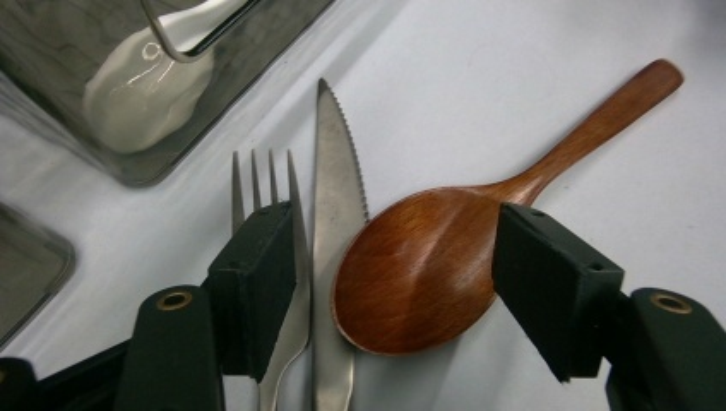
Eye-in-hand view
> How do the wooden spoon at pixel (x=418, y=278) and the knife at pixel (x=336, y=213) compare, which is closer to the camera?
wooden spoon
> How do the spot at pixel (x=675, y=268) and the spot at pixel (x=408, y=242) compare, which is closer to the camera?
spot at pixel (x=408, y=242)
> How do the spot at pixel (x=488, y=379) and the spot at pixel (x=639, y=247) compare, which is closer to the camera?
spot at pixel (x=488, y=379)
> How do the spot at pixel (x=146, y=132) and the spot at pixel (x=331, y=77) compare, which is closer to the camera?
spot at pixel (x=146, y=132)
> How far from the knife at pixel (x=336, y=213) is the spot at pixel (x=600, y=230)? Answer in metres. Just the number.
0.095
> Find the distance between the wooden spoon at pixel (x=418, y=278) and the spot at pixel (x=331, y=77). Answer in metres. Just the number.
0.097
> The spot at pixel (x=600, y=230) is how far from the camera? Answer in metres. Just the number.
0.133
